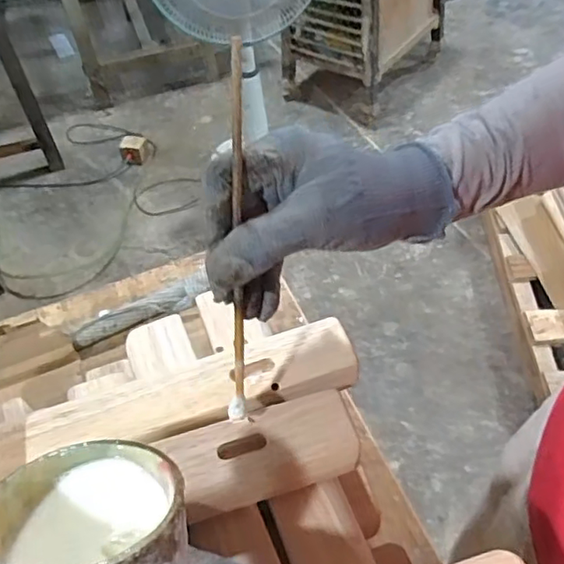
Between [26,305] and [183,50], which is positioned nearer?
[26,305]

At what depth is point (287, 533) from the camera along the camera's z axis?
32.1cm

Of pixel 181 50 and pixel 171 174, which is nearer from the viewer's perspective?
pixel 171 174

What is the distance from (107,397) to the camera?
0.35 metres

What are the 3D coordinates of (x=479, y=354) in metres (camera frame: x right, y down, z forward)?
(0.501, 0.185, 1.461)

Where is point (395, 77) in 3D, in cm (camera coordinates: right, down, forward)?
(46.6, -84.0, 237.0)

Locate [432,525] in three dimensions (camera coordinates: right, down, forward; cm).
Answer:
(30.8, 49.7, 117.6)

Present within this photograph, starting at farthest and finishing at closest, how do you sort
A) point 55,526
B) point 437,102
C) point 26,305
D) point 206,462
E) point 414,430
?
1. point 437,102
2. point 26,305
3. point 414,430
4. point 206,462
5. point 55,526

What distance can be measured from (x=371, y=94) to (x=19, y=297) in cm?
131.3

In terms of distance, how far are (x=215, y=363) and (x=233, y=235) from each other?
116 mm

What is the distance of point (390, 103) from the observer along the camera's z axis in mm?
2139

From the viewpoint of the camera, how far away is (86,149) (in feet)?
7.13

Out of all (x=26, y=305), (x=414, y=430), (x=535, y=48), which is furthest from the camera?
(x=535, y=48)

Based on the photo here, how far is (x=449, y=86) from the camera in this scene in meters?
2.33

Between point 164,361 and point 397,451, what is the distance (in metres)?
1.01

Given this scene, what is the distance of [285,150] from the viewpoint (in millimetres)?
278

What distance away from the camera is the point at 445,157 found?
30.5 centimetres

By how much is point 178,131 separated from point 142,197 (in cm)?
39.7

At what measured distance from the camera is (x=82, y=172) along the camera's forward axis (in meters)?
2.08

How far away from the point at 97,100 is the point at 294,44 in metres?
0.82

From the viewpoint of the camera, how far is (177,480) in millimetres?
242

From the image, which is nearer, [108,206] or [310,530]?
[310,530]

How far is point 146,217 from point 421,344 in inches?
36.66
